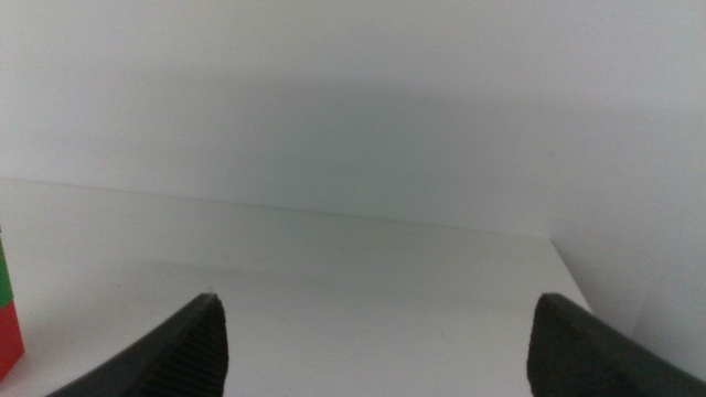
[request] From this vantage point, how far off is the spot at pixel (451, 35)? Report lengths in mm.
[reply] Approx. 573 millimetres.
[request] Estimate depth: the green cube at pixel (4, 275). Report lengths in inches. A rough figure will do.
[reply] Approx. 13 inches.
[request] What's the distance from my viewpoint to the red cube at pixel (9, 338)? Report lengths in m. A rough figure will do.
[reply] Approx. 0.36 metres.
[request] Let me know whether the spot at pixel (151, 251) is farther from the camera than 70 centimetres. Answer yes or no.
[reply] No.
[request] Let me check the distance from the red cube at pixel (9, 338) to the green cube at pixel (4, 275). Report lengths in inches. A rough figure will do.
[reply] Approx. 2 inches.
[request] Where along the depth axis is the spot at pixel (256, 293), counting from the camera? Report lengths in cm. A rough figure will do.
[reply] Approx. 48 centimetres.
